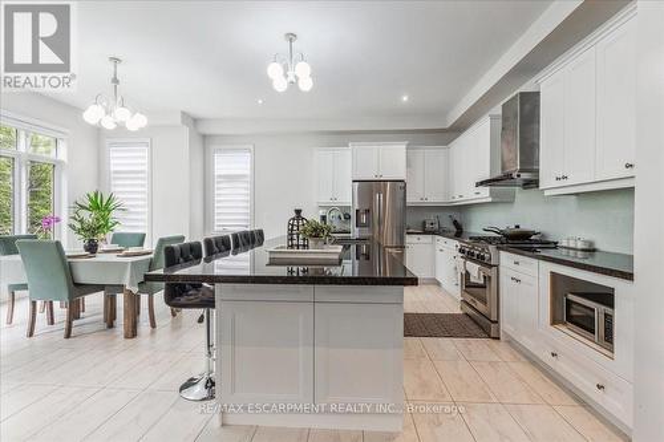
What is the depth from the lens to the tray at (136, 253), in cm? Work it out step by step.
Edge pixels: (117, 254), (152, 251)
Physical span across the view ≈ 35.6 cm
Span in the image = √((152 − 117)² + (254 − 251)²) = 35 px
Focal length ≈ 340 px
Distance from the camera = focal length × physical span ÷ span in the image = 340 × 35.6 ÷ 35 = 345.8 cm
